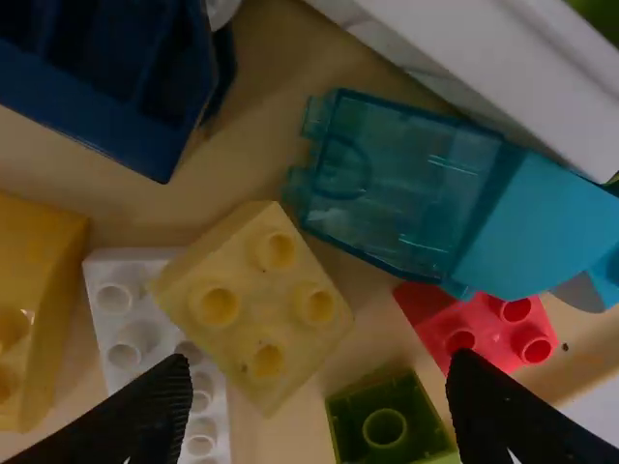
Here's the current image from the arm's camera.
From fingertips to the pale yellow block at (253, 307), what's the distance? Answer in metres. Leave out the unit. 0.025
